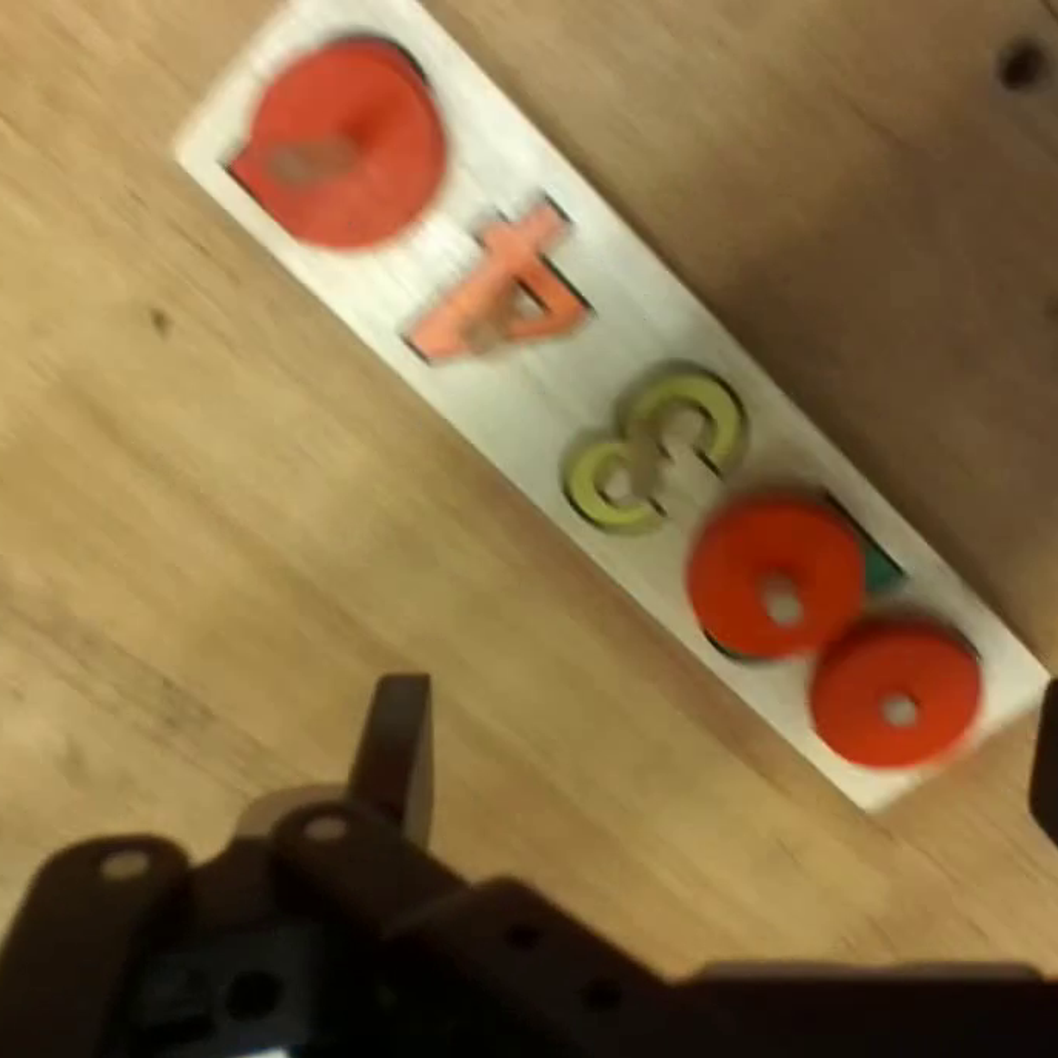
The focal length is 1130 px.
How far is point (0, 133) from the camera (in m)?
0.23
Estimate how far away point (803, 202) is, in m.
0.23
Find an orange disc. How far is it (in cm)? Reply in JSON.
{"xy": [893, 695], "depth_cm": 24.3}
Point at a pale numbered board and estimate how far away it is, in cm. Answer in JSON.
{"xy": [530, 395], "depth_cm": 24.2}
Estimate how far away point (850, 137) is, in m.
0.22
